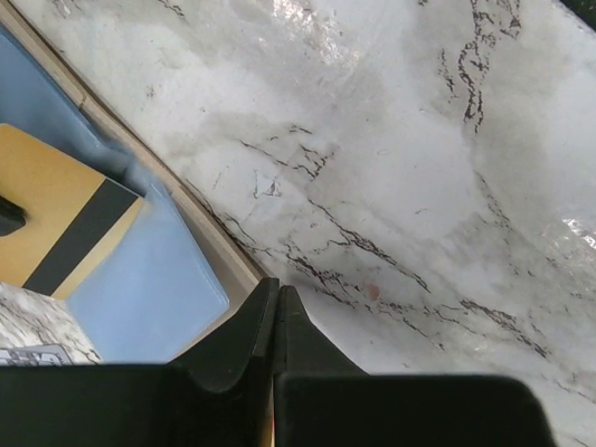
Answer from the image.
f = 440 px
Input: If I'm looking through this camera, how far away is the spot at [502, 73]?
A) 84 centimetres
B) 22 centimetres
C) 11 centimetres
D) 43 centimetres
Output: C
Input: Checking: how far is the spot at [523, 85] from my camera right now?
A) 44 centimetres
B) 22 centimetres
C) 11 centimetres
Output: C
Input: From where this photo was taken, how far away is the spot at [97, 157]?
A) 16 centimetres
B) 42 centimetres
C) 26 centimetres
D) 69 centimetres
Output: A
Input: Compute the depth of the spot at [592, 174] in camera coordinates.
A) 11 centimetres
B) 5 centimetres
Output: A
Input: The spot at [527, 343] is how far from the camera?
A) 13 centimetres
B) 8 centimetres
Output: A
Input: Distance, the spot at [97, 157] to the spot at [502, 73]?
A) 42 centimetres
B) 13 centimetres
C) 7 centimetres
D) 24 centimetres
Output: B
